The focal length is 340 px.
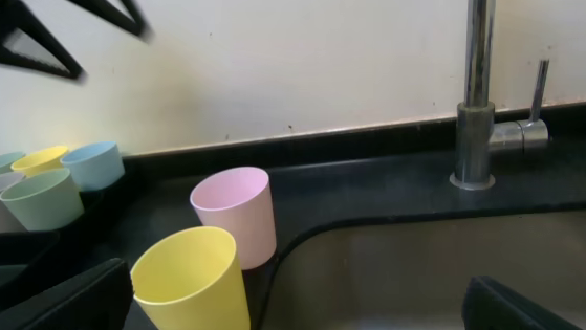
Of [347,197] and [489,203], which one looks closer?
[489,203]

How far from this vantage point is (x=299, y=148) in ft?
1.658

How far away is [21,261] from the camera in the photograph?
41.9cm

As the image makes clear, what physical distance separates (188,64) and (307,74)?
16.9cm

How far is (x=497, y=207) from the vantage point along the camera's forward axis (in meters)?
0.353

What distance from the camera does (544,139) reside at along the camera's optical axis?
353 millimetres

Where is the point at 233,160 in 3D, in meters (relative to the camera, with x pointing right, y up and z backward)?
(-0.091, 0.006, -0.528)

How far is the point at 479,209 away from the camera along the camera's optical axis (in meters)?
0.357

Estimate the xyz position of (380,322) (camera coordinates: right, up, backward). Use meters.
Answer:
(0.104, -0.188, -0.407)

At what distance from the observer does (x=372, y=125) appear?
0.489 m

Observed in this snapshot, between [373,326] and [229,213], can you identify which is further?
[373,326]

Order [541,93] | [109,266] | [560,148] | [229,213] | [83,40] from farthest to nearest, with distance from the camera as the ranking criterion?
[83,40] > [560,148] > [541,93] > [229,213] > [109,266]

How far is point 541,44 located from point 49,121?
72.0 cm

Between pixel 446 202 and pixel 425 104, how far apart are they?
0.509 feet

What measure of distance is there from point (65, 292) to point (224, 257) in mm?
201

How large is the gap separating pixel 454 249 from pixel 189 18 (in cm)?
43.5

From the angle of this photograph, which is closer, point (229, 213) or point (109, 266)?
point (109, 266)

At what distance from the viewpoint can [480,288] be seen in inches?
3.50

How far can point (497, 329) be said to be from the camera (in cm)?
8.2

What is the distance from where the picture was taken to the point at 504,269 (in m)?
0.371

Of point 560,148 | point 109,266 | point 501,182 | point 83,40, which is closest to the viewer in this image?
point 109,266

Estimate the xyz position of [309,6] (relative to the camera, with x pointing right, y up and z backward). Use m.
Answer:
(0.021, 0.200, -0.433)

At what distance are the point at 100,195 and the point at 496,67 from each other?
1.840 feet
